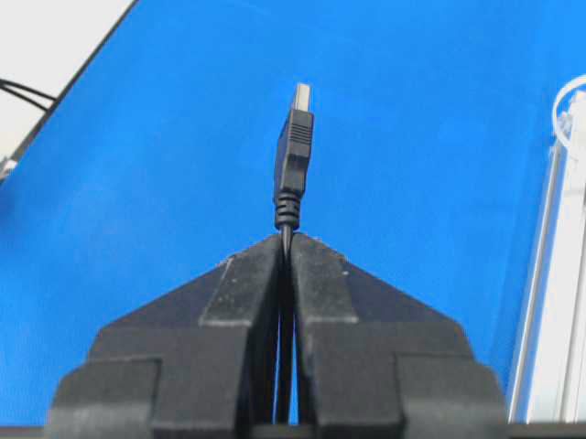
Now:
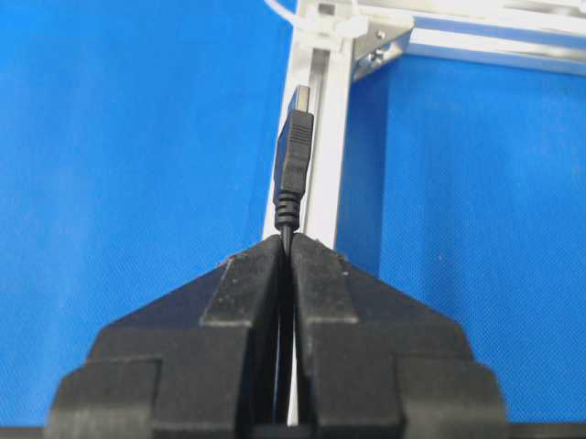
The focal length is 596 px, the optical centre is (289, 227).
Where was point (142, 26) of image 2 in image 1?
[406, 121]
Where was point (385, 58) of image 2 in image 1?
out of view
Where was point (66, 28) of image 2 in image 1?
[337, 110]
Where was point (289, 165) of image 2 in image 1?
moved
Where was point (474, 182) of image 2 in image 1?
out of view
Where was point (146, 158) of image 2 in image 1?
[403, 251]
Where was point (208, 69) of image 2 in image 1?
[465, 175]
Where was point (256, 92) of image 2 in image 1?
[511, 207]
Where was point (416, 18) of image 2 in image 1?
out of view
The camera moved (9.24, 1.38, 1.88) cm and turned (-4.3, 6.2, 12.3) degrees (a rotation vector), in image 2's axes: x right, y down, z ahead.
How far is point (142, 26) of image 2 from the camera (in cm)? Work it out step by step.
Same point in image 1: (406, 121)
Lens distortion: small
Without the rotation = (406, 121) rotated by (4.3, -6.2, -12.3) degrees = (312, 60)
Parallax in x = 312 − 142 = 170 px
Pixels from centre = 312 − 289 = 23 px
Depth = (focal length × move right − pixels from centre × move ahead) / parallax = (596 × 9.24 − 23 × 1.88) / 170 = (5507.04 − 43.24) / 170 = 5463.8 / 170 = 32.1 cm
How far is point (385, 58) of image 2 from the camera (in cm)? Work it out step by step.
Same point in image 1: out of view, so can't triangulate
Depth by eye ≈ 30.5 cm
